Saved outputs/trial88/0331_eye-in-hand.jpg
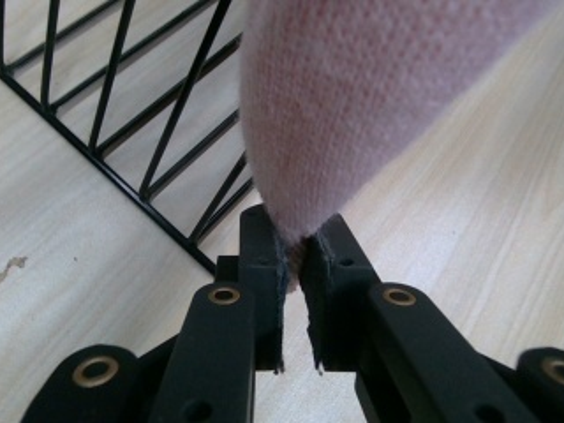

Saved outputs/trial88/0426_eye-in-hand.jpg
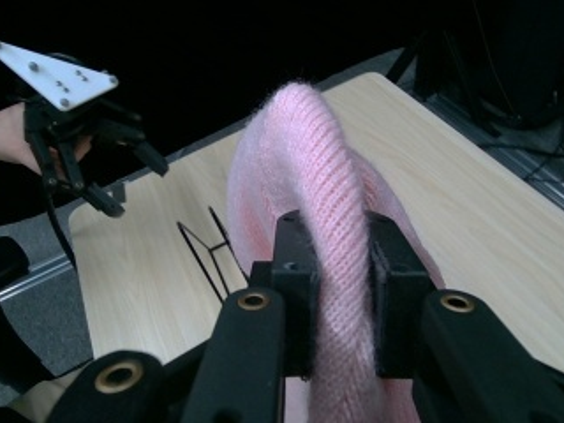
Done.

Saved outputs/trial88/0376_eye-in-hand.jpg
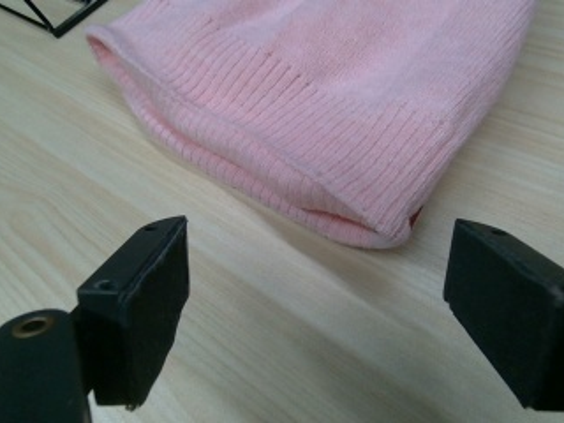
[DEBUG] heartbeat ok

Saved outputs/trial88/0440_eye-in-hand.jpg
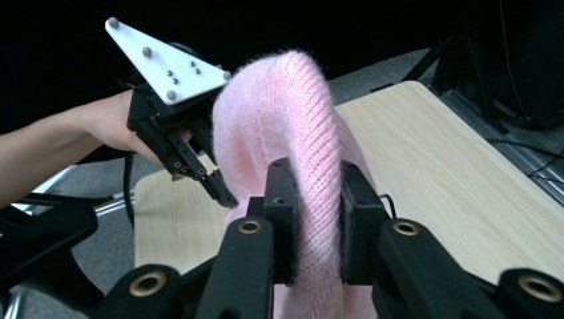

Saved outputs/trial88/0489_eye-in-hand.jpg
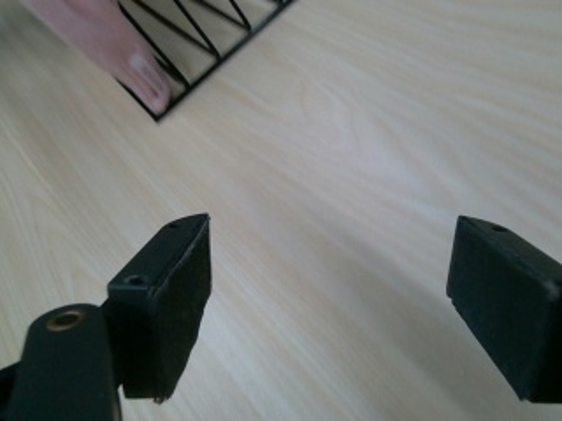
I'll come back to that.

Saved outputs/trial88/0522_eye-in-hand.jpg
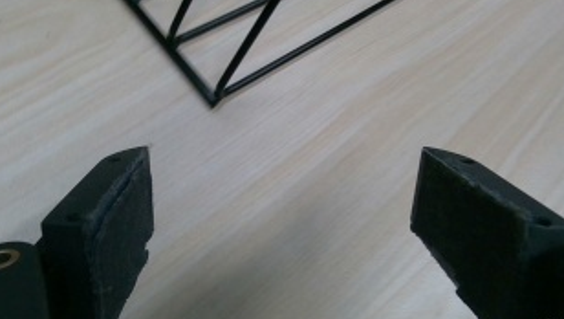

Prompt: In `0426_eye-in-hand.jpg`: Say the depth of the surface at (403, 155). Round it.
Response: 23 inches

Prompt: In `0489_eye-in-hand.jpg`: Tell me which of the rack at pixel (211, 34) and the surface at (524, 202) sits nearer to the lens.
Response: The surface at (524, 202)

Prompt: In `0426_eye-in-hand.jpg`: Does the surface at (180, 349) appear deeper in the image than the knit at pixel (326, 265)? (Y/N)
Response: Y

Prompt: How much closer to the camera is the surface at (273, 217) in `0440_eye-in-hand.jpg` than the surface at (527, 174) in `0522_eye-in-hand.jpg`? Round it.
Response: 4 inches

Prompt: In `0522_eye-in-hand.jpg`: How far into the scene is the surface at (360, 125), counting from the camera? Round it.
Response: 7 inches

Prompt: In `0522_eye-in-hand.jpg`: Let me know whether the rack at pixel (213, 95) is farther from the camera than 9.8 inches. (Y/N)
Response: N

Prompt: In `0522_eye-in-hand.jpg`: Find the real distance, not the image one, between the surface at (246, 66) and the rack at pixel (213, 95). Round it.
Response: 1 inch

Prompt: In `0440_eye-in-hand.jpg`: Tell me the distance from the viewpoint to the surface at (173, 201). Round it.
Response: 20 inches

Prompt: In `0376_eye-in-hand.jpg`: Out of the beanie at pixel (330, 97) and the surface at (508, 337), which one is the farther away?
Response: The beanie at pixel (330, 97)

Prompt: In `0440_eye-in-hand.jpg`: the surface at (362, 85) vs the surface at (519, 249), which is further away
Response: The surface at (362, 85)

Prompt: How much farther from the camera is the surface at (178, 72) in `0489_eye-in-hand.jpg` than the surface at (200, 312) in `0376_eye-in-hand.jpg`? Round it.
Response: 6 inches

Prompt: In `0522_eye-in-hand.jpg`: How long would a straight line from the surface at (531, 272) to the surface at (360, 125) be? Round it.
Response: 4 inches

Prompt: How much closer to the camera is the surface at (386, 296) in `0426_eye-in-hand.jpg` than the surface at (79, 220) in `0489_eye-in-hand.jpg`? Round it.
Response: 7 inches

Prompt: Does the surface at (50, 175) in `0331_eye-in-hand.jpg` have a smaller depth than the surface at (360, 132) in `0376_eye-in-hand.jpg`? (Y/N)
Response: N

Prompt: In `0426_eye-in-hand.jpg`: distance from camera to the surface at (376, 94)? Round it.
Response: 27 inches

